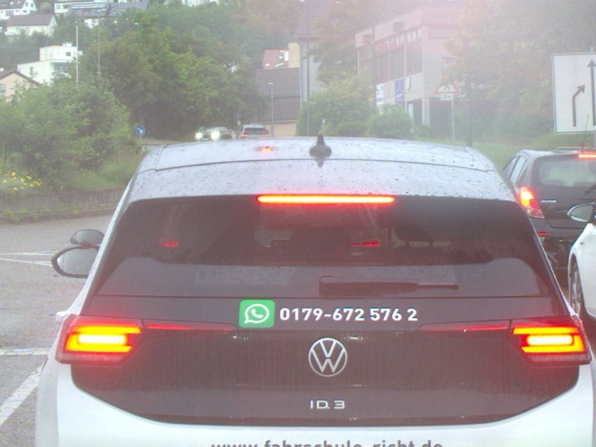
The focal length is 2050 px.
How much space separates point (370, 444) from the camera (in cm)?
575

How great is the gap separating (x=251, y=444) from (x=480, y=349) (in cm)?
71

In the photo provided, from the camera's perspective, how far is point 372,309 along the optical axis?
5.83 metres

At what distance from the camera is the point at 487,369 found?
576cm

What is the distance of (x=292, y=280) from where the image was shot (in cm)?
582

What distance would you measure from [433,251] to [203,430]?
0.82 metres

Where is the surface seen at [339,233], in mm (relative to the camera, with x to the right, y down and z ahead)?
(116, 29, 5774)

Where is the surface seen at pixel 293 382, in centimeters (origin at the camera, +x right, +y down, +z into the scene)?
(-1, 44, 579)

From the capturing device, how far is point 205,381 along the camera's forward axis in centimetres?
583

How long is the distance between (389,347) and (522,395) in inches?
15.8

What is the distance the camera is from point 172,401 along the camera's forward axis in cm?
591

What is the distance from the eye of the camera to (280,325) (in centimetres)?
579

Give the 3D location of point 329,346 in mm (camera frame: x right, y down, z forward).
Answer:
(89, 346, 5849)

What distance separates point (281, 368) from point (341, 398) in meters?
0.19

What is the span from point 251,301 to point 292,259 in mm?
164

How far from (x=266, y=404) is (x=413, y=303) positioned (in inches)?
19.8

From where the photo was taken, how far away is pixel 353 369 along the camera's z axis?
18.9 ft

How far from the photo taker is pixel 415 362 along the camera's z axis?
576 cm
